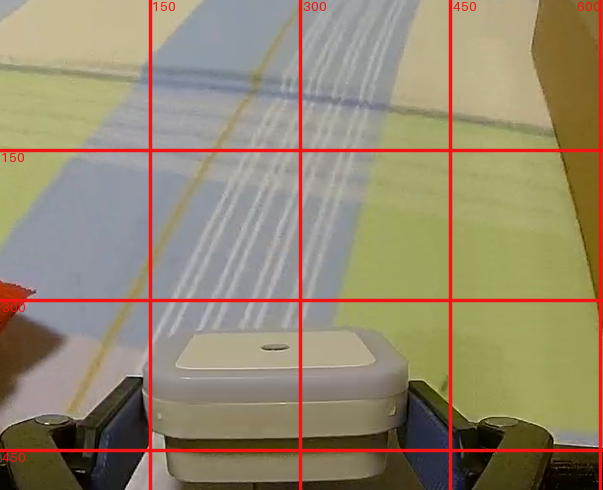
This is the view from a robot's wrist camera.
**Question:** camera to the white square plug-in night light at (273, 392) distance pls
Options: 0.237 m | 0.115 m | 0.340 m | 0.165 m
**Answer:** 0.115 m

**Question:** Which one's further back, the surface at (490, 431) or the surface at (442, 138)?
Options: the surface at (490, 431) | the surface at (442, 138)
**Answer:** the surface at (442, 138)

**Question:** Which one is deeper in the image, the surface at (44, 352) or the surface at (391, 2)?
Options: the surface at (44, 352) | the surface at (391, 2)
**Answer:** the surface at (391, 2)

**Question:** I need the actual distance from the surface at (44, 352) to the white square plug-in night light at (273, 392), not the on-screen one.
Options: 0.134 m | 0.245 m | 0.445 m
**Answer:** 0.134 m

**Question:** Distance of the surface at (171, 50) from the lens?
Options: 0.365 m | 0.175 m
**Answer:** 0.365 m

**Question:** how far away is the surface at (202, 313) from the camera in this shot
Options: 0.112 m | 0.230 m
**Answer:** 0.230 m

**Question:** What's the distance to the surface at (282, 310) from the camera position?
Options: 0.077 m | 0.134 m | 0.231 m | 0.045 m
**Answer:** 0.231 m

